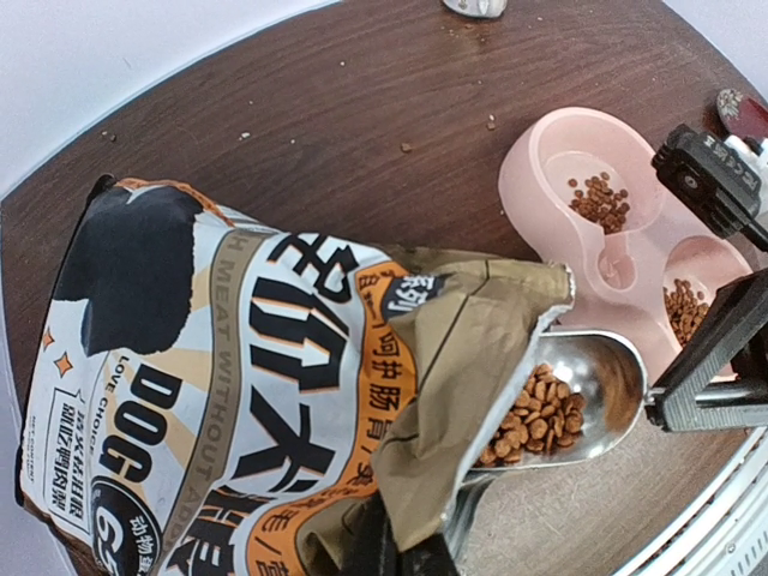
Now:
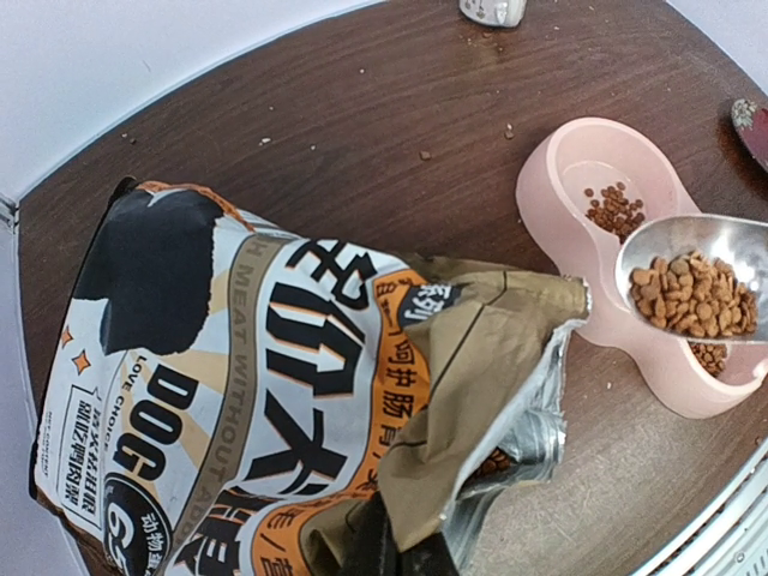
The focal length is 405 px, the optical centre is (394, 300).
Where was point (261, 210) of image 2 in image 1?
[240, 205]
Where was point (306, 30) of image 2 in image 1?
[287, 23]
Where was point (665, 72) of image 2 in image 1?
[650, 62]
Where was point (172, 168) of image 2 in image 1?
[151, 165]
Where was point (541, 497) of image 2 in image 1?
[528, 491]
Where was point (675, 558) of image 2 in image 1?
[665, 550]
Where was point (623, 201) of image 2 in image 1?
[607, 191]
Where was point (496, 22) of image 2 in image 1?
[478, 12]
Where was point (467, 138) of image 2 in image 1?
[448, 129]
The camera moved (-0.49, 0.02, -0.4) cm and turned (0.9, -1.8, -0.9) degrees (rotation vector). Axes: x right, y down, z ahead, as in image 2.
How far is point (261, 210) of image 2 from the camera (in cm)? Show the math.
Match in image 1: (240, 205)
Lens distortion: too large to triangulate
Estimated depth ≈ 35.8 cm
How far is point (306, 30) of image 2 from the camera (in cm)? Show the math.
Match in image 1: (287, 23)
Lens distortion: too large to triangulate
Estimated depth ≈ 44.5 cm
